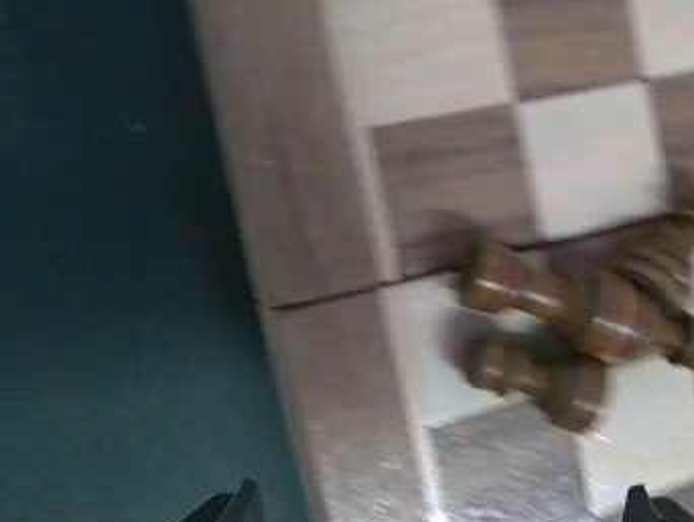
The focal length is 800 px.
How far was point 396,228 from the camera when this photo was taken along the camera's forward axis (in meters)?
0.151

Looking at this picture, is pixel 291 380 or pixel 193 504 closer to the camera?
pixel 291 380

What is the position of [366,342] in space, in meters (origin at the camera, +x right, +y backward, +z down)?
(0.004, -0.151, 0.015)

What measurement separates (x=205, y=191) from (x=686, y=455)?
0.117 meters

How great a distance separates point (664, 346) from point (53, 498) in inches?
4.90

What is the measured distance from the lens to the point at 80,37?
0.534ft

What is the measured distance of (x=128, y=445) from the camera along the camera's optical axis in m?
0.167

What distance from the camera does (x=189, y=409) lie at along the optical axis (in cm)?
16.9

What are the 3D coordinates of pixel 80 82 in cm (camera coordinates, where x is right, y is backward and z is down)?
(-5.2, -16.3, -3.5)

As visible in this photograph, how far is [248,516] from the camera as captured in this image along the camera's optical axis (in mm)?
92

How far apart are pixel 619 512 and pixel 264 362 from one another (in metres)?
0.082

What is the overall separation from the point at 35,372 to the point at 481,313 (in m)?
0.088

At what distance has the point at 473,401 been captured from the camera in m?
0.155

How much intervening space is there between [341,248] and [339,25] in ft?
0.135

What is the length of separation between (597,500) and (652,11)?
10.4 centimetres

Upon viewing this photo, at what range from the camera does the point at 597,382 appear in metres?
0.147

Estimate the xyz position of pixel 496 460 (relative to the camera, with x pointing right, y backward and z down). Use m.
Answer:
(0.030, -0.157, 0.040)

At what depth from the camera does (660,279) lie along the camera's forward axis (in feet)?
0.484

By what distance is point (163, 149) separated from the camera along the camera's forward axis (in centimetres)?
16.6
